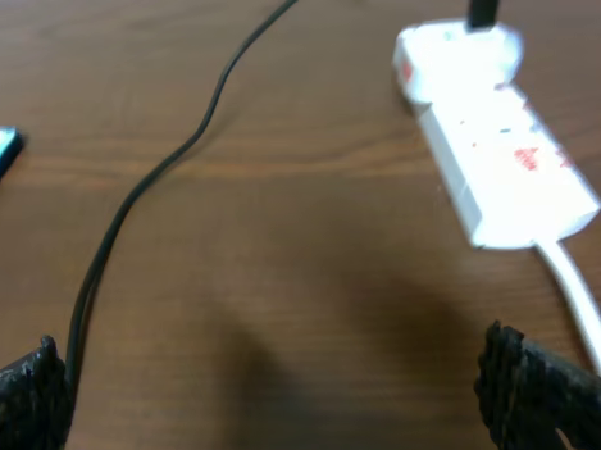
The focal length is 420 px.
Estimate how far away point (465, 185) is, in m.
0.229
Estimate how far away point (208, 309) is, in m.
0.211
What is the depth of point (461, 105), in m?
0.265
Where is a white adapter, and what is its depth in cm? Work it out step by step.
Pixel: (526, 200)
Opposite edges: (467, 235), (583, 178)
Apparent size = √((583 − 467)² + (235 − 178)²) = 129 px
True size ≈ 7.1 cm
Distance = focal length × true size ÷ apparent size = 420 × 7.1 ÷ 129 = 23.1 cm
